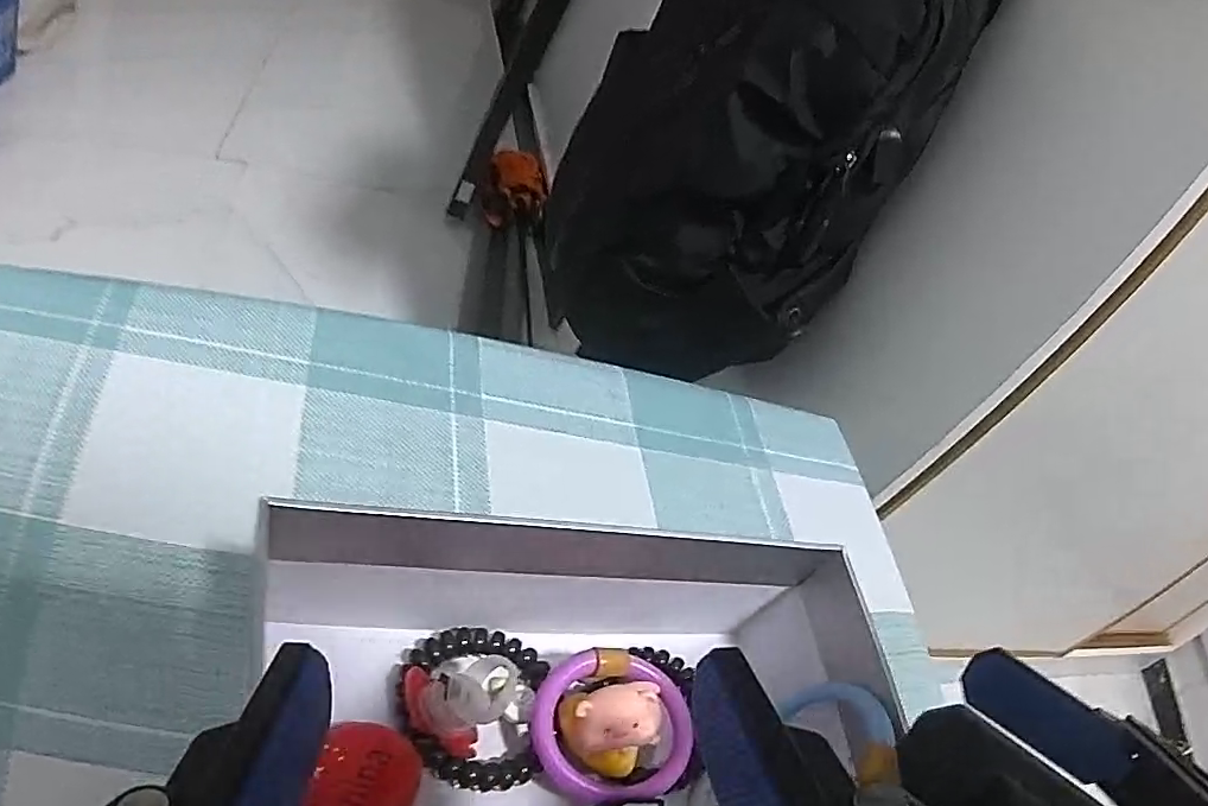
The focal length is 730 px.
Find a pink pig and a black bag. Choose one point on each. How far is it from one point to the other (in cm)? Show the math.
Pink pig: pixel (604, 727), depth ≈ 19.5 cm
Black bag: pixel (743, 138), depth ≈ 39.3 cm
Offset in the image plane ≈ 30.1 cm
Depth offset = 39.3 - 19.5 = 19.8 cm
Straight-line distance = √(offset in the image plane² + depth offset²) = √(30.1² + 19.8²) = 36.0 cm
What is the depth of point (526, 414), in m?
0.30
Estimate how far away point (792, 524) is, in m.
0.32
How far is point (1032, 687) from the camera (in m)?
0.15
